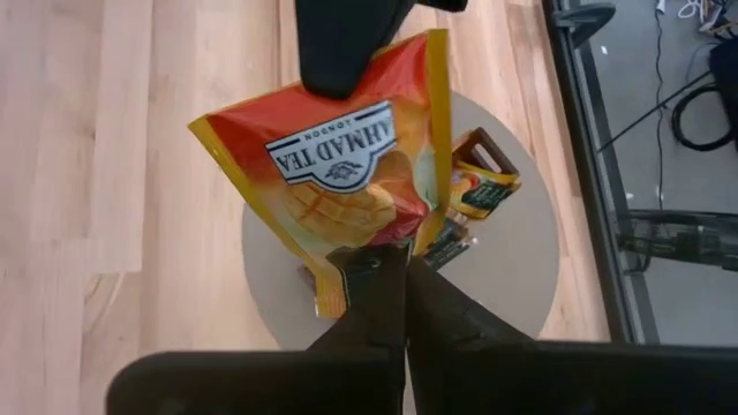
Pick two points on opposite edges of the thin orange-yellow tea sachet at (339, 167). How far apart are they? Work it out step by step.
Actual span ≈ 5.9 cm
Edge pixels: (264, 219), (449, 92)
Span in the image = √((449 − 264)² + (219 − 92)²) = 224 px
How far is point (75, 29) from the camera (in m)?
0.384
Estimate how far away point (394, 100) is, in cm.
8.5
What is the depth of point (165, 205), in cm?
36.8
